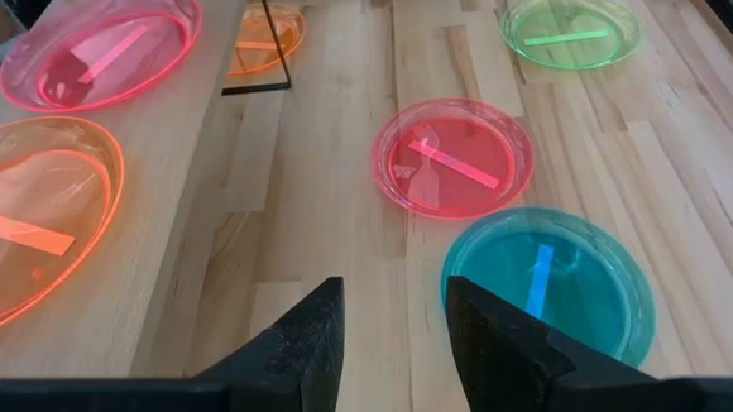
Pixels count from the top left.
In the left-right direction, the orange plate at pixel (42, 167) is displaced from the claw by 0.219 metres to the left.
Seen from the camera, the orange plate at pixel (42, 167) lies at a depth of 0.263 metres.
